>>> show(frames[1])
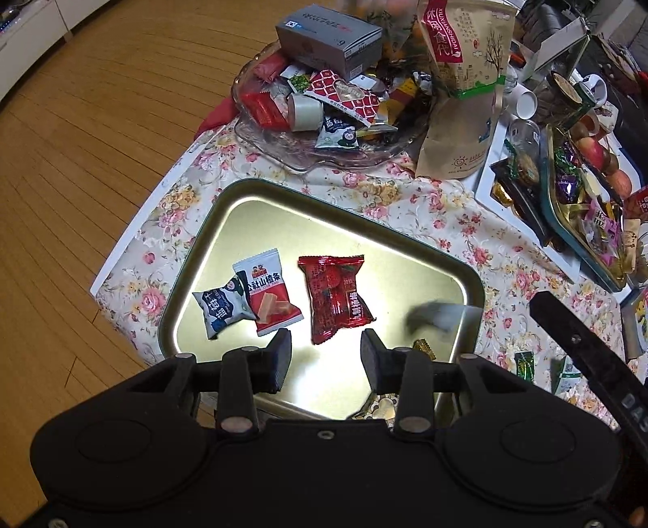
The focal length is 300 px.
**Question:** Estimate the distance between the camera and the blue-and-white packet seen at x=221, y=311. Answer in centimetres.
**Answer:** 25.9 centimeters.

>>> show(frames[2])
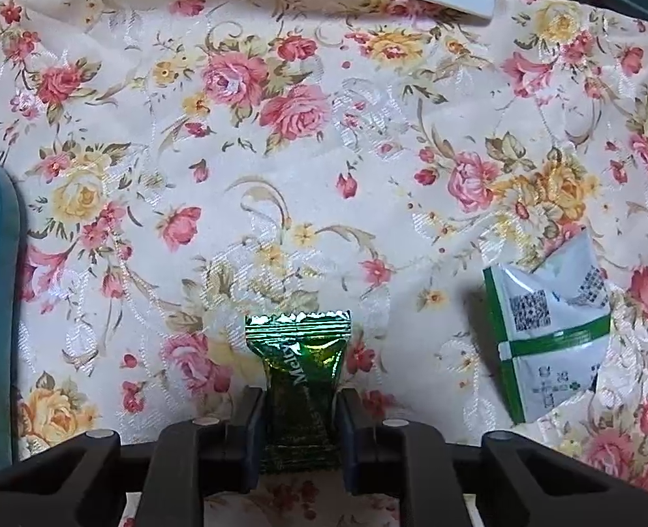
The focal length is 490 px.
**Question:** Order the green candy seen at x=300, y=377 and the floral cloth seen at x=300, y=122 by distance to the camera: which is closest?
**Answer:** The green candy.

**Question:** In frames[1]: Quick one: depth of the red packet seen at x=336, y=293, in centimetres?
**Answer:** 27.2 centimeters.

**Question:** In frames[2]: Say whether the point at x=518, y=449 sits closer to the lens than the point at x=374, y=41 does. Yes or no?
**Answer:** Yes.

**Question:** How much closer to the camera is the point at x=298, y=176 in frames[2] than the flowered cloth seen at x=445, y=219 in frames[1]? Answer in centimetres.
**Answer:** 16.0 centimeters.

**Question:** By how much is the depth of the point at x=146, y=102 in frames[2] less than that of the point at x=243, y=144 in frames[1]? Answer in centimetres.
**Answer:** 13.6 centimeters.

